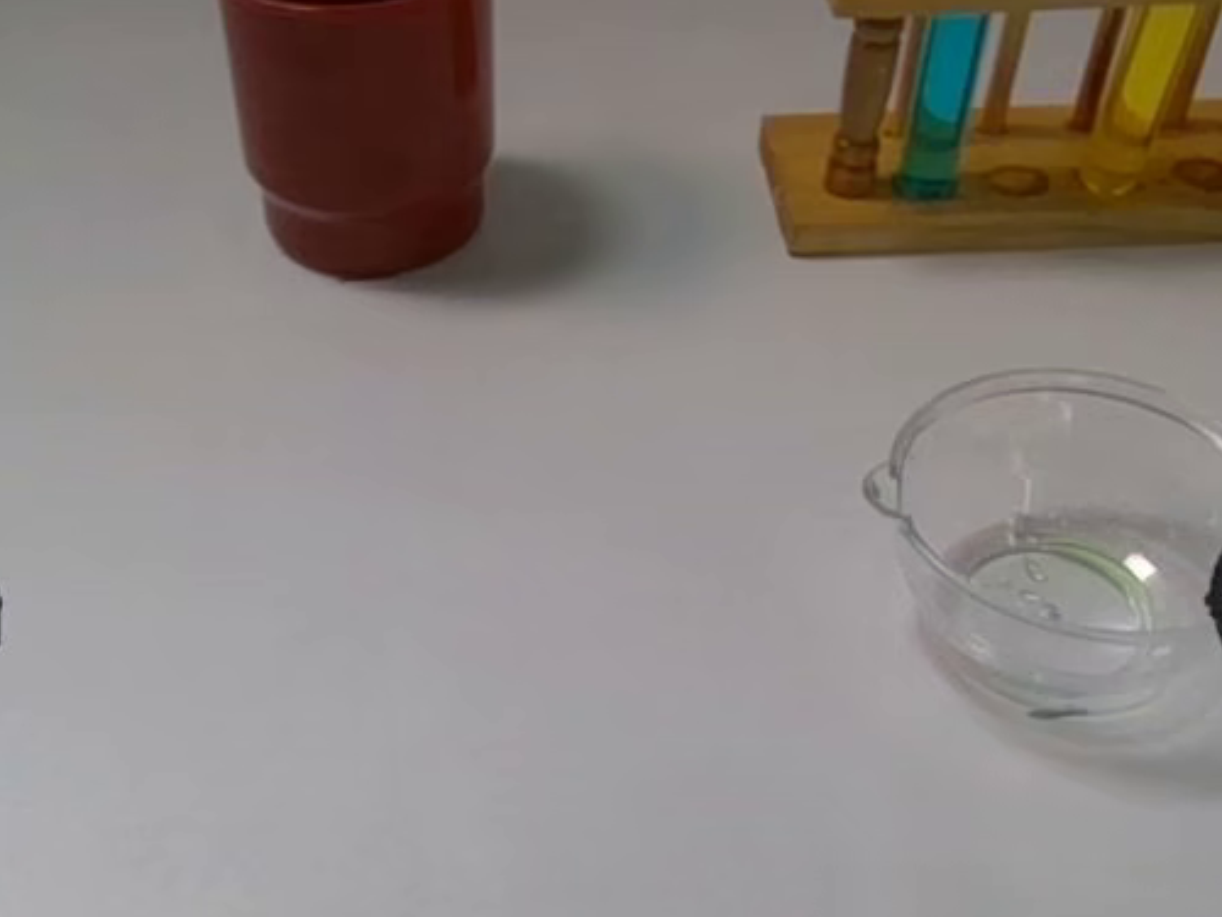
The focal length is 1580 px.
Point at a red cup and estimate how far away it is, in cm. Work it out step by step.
Pixel: (375, 162)
Edge pixels: (233, 83), (490, 83)
Size in pixels = 490 - 233 = 257 px
True size ≈ 7.3 cm
Distance = focal length × true size / size in pixels = 1580 × 7.3 / 257 = 44.9 cm
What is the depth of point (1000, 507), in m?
0.410
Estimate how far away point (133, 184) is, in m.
0.524
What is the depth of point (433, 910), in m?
0.331
